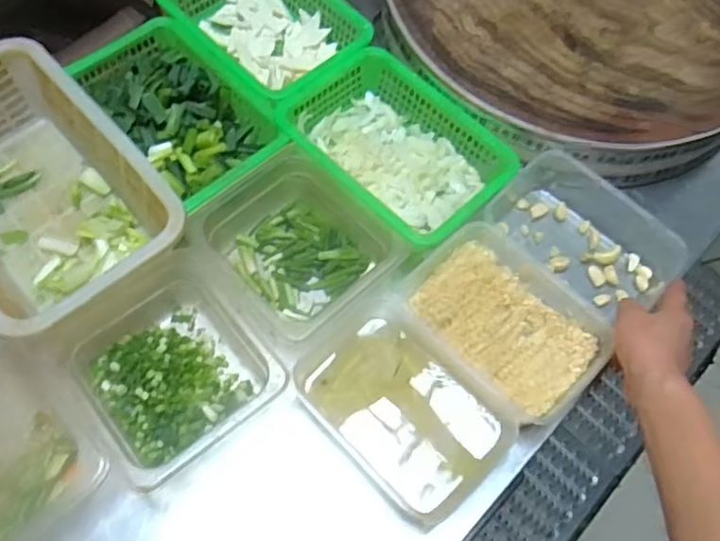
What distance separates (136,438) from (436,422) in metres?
0.257

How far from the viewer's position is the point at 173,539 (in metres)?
0.536

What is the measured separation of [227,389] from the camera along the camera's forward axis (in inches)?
23.44

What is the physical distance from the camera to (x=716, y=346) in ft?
4.840

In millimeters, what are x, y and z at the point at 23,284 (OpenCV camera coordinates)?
(-316, 13, 609)

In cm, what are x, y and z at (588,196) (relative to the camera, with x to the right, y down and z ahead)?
(24.7, -8.0, 70.3)

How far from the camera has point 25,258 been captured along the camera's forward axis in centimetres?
62.5

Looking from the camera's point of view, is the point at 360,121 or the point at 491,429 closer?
the point at 491,429

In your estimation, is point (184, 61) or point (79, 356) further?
point (184, 61)

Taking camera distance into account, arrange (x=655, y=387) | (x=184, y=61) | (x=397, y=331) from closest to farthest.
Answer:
(x=655, y=387) → (x=397, y=331) → (x=184, y=61)

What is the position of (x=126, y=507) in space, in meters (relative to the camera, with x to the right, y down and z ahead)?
(-0.193, 0.196, 0.536)

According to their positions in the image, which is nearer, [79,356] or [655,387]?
[655,387]

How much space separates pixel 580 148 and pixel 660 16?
0.659 feet

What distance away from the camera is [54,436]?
0.558 meters

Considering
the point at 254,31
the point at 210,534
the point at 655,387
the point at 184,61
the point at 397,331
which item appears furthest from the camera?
the point at 254,31

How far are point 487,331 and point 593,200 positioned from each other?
203 millimetres

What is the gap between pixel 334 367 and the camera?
23.49 inches

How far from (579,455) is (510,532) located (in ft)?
0.723

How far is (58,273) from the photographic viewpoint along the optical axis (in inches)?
24.07

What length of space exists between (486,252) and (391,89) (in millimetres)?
211

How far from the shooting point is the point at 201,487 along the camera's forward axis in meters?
0.551

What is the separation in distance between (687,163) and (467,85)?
0.254 metres

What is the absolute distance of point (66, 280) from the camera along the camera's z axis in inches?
23.90
